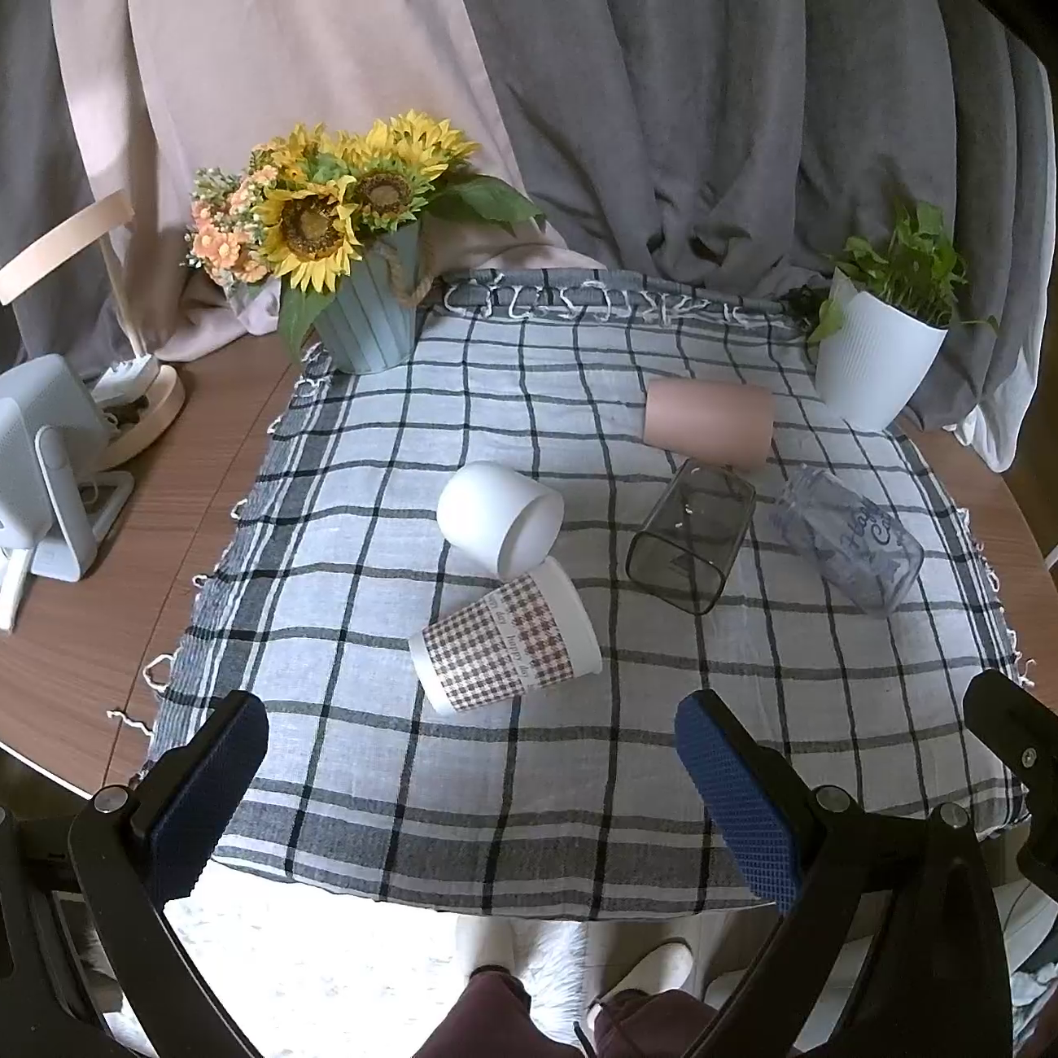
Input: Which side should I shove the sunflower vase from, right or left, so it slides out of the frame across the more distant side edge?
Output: left
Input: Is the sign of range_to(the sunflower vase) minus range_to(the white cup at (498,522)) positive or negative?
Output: positive
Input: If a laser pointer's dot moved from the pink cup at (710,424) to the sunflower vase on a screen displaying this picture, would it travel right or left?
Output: left
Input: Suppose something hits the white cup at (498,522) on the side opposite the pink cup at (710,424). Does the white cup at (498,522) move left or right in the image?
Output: right
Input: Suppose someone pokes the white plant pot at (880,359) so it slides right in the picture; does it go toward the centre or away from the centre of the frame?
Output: away from the centre
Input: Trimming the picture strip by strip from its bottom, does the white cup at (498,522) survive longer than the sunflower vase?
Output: no
